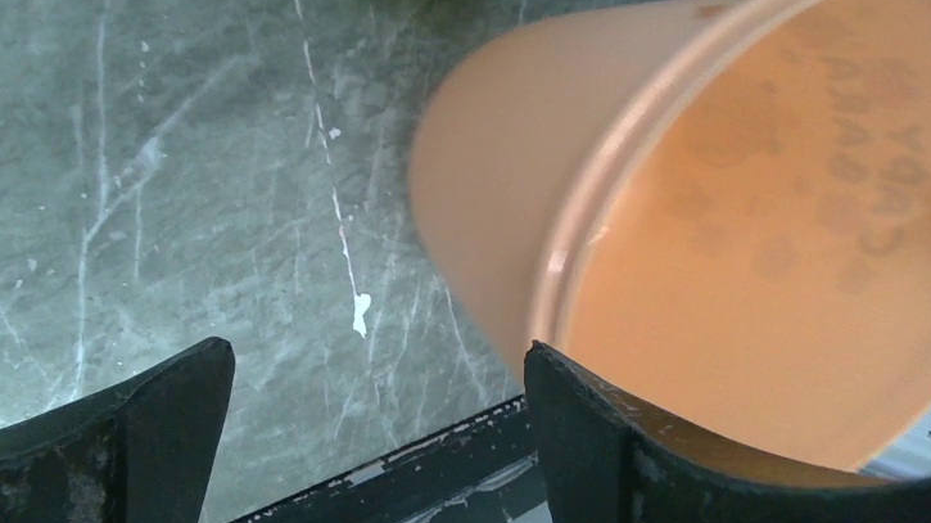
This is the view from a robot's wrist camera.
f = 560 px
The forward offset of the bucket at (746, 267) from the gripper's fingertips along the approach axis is 13.9cm.
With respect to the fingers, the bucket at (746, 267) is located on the right.
